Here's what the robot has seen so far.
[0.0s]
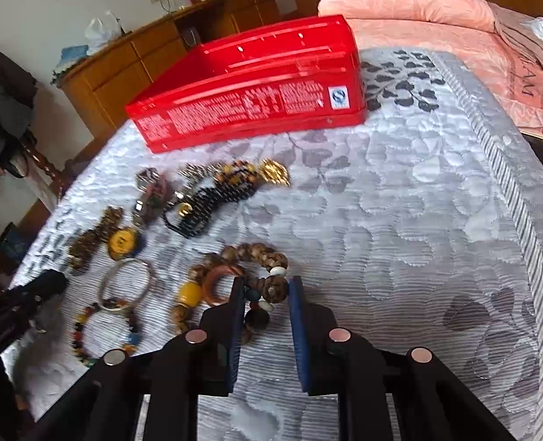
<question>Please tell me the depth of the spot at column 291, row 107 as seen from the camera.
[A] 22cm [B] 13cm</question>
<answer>A</answer>
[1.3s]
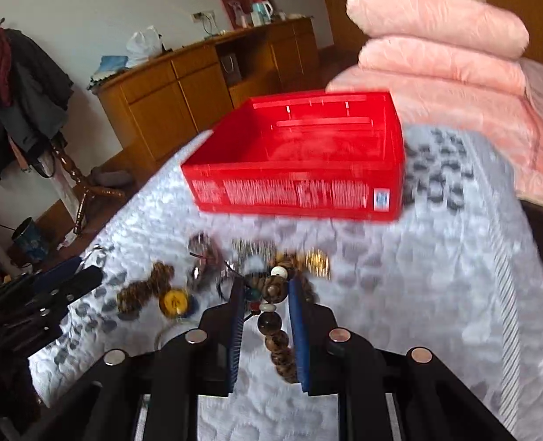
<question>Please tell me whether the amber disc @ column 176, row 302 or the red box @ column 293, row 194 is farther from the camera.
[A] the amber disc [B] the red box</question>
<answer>B</answer>
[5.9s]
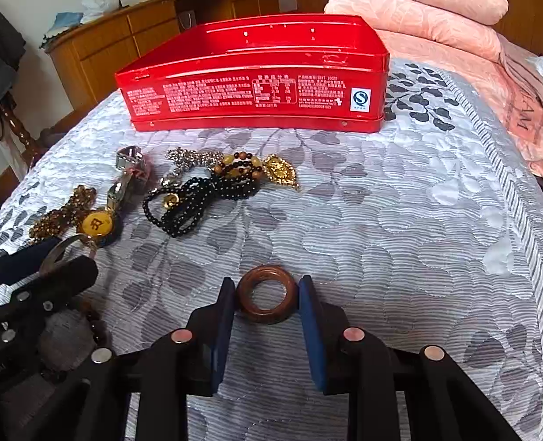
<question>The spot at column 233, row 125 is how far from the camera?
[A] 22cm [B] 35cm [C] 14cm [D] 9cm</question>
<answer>A</answer>
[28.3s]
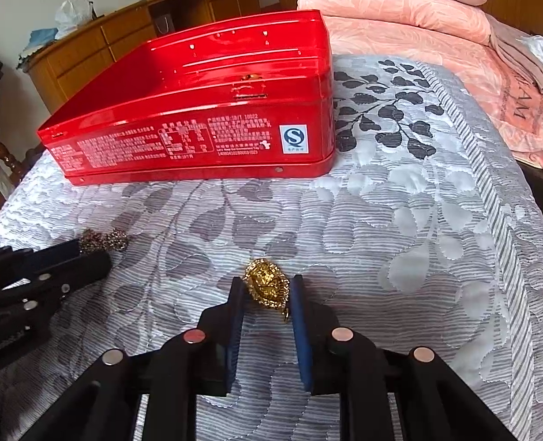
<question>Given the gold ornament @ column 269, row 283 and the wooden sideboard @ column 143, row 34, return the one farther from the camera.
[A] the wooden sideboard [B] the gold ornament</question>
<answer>A</answer>
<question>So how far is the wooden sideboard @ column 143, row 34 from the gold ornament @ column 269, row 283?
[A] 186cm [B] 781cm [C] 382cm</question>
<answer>A</answer>
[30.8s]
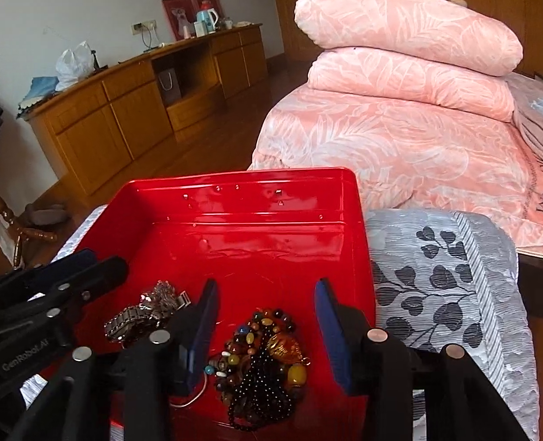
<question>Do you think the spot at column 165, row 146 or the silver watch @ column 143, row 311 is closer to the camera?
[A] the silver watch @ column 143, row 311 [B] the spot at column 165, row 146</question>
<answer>A</answer>
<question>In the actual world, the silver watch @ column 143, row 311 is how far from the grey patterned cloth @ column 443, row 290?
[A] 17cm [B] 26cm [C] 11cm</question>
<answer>B</answer>
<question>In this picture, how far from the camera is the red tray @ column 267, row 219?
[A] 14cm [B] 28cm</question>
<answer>B</answer>
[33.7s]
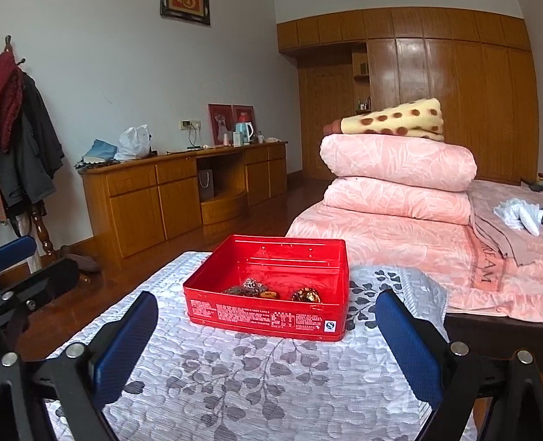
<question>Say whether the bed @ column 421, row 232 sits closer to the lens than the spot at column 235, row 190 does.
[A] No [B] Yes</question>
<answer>B</answer>
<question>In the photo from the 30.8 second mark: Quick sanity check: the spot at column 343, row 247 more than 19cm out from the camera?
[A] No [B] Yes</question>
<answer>B</answer>
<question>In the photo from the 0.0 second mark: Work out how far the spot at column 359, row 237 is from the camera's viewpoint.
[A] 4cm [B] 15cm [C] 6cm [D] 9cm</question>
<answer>B</answer>
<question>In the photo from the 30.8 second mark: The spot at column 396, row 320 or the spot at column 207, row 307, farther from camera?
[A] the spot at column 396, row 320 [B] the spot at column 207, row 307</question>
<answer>A</answer>
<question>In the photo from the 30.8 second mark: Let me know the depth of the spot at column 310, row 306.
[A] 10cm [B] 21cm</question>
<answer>B</answer>
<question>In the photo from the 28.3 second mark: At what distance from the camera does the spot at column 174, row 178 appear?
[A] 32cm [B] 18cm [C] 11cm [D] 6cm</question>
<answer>B</answer>
